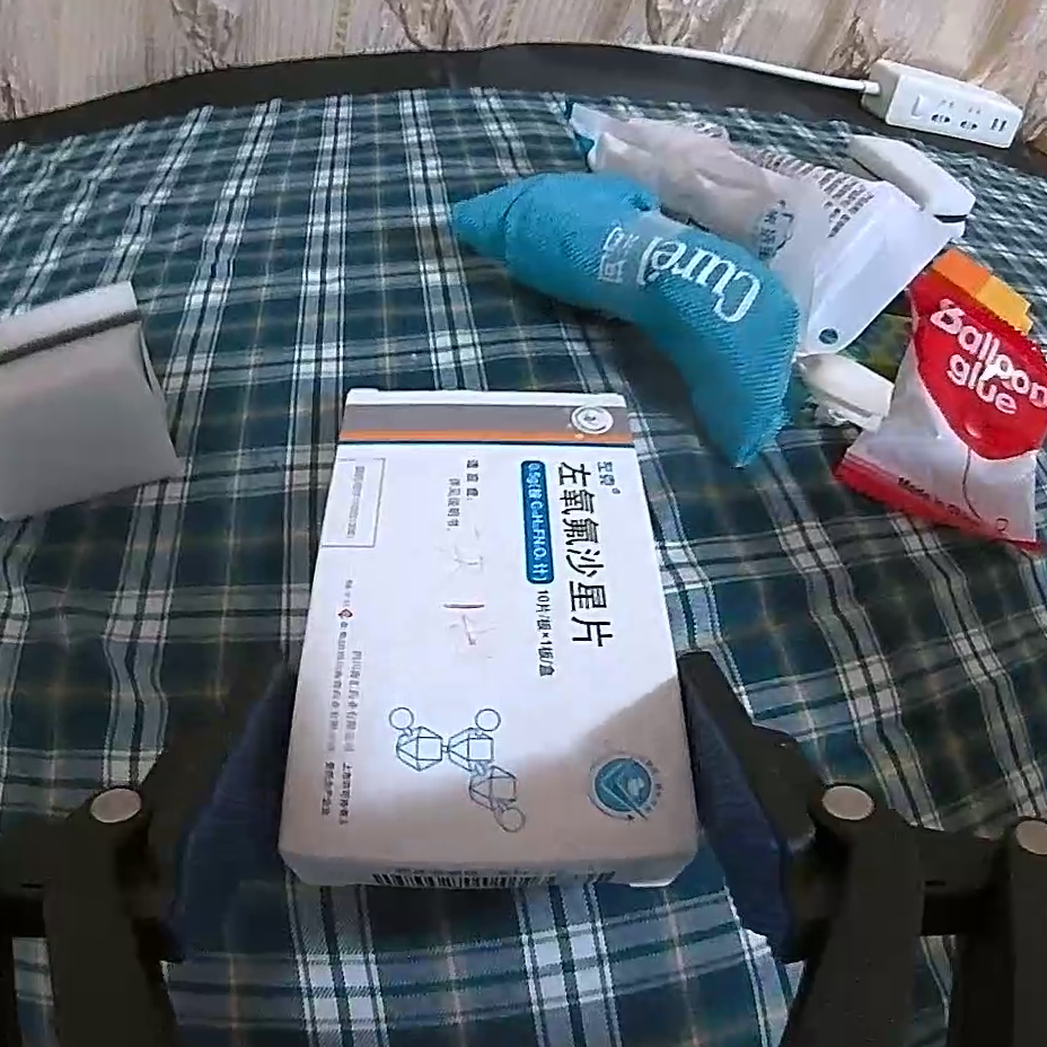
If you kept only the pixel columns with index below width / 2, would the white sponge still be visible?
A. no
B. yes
B
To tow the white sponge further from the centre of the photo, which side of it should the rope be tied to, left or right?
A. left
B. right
A
